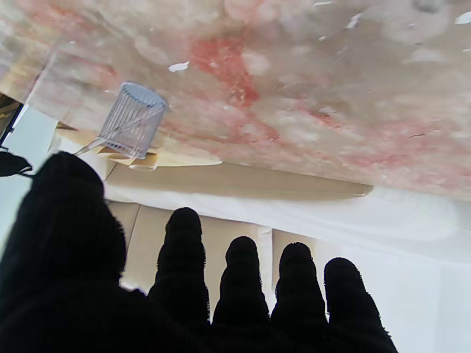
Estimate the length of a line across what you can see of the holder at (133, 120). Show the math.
Real size ≈ 8.0 cm
Edge pixels: (111, 110), (156, 130)
Size in pixels = √((156 - 111)² + (130 - 110)²) = 49 px
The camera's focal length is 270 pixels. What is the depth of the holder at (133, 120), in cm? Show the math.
Distance from the camera = focal length × real size / size in pixels = 270 × 8.0 / 49 = 44.1 cm
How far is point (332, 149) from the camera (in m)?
0.423
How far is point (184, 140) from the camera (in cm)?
63.9
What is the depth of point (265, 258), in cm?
56.1
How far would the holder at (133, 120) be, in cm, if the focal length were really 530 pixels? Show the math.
Distance from the camera = focal length × real size / size in pixels = 530 × 8.0 / 49 = 86.5 cm
